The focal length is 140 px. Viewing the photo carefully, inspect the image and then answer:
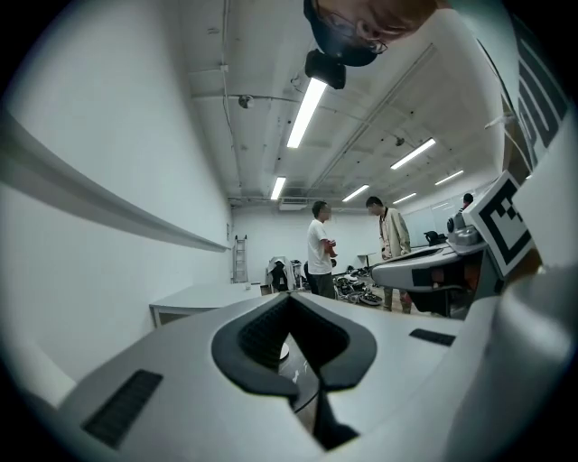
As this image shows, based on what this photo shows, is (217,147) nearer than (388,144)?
Yes

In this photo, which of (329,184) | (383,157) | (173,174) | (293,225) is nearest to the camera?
(173,174)

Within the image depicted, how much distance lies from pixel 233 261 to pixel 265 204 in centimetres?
238.1

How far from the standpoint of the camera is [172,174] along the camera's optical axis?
108.5cm

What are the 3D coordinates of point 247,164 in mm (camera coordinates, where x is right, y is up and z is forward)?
(-952, 1581, 2991)

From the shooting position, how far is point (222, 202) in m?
3.399

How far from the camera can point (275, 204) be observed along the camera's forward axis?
515.9 centimetres

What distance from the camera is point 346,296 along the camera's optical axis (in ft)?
9.128

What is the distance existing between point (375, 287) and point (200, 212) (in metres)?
4.218

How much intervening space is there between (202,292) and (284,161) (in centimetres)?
316.3

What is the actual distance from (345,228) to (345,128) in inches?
154.57

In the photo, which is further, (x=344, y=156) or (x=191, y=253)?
(x=344, y=156)

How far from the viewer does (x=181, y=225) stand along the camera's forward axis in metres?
1.296

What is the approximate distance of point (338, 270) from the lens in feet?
16.526

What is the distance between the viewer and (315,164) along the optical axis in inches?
134.41

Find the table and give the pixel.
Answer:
[302, 380]

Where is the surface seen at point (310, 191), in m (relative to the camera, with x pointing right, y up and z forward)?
(0.790, 1.414, 4.753)

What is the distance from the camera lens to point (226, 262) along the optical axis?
384.1 cm
